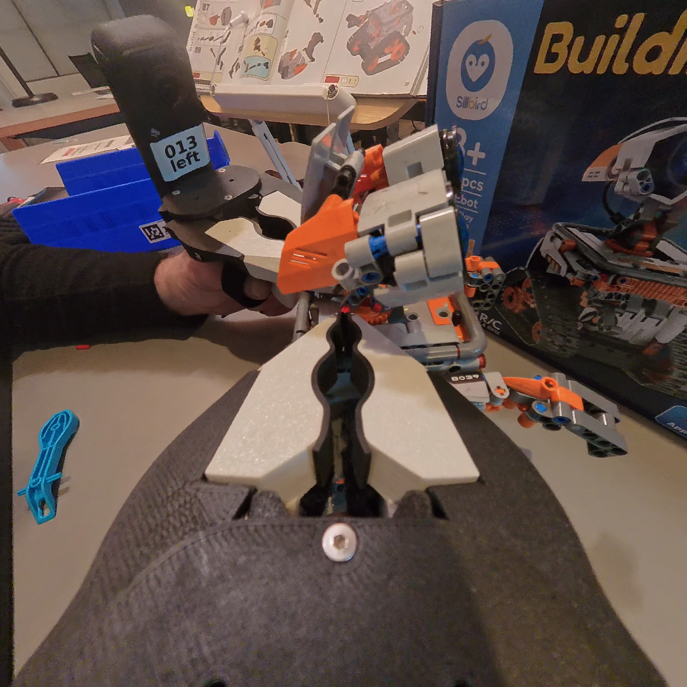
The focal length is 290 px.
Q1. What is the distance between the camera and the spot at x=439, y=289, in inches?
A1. 3 in.

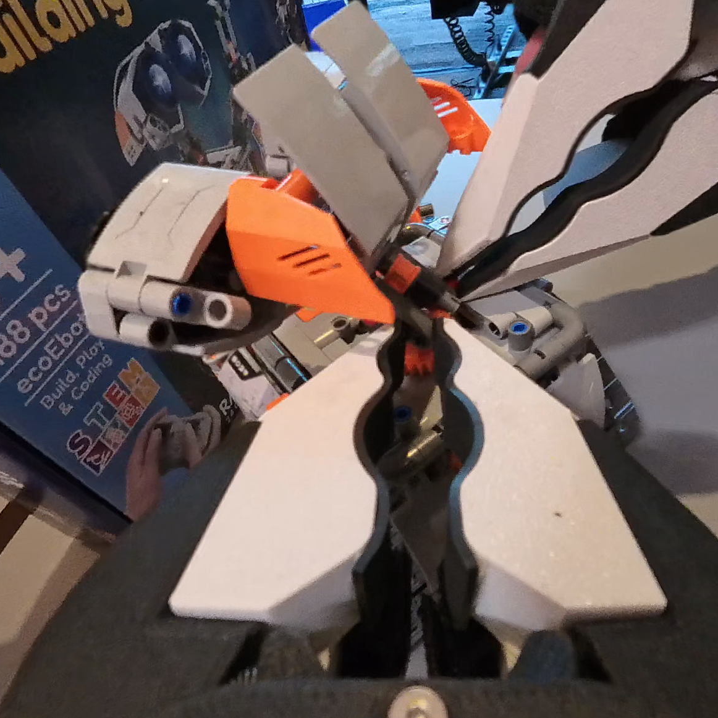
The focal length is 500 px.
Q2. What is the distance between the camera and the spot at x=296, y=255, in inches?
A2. 4 in.

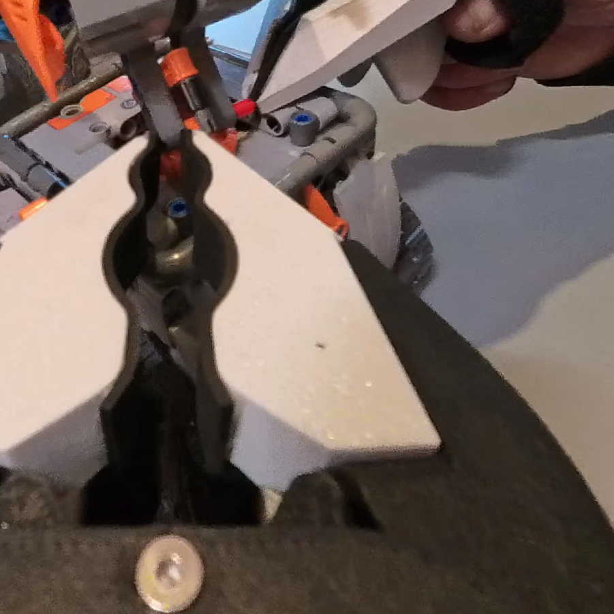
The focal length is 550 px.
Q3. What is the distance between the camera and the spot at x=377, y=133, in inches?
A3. 13 in.

